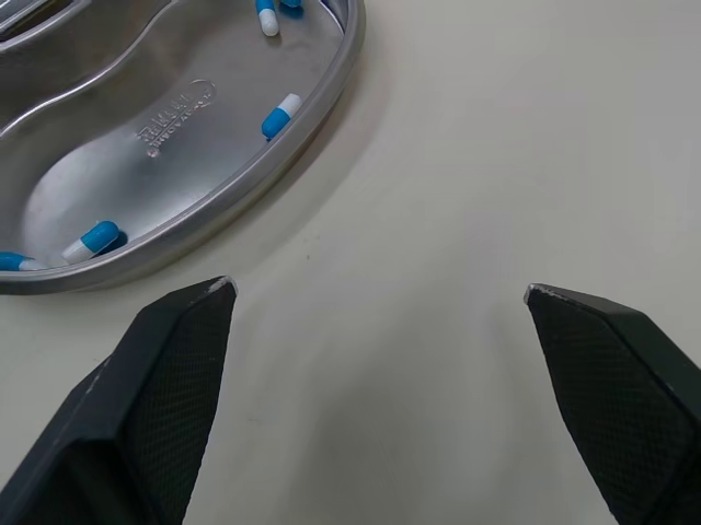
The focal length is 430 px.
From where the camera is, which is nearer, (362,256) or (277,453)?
(277,453)

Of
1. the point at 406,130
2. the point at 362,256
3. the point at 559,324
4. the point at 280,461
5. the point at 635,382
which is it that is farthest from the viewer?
the point at 406,130

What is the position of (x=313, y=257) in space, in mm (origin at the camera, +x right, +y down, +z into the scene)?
(-12, -2, 141)

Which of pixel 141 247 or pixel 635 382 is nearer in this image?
pixel 635 382

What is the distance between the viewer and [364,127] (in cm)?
16.1

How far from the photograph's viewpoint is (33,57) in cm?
15.9

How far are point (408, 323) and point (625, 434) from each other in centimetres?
6.8

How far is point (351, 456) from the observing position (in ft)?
0.374

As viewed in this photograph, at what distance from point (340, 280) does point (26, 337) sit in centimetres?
10.5

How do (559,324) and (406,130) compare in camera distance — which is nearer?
(559,324)

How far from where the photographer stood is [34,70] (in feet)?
0.533

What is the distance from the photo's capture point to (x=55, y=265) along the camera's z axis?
143 mm

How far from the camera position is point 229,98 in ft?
0.558

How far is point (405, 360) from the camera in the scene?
0.405 feet

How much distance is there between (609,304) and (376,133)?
0.106 m

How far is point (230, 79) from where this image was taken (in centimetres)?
17.4

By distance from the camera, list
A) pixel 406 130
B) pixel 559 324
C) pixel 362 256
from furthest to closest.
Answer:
pixel 406 130 → pixel 362 256 → pixel 559 324

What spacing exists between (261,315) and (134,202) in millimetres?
66

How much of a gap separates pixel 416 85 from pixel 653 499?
15.1cm

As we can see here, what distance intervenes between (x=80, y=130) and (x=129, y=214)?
1.88 inches

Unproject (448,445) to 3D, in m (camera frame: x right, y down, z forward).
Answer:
(0.026, 0.048, 0.112)

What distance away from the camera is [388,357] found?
0.125 meters

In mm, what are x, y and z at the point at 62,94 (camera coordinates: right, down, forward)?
(-117, -68, 171)
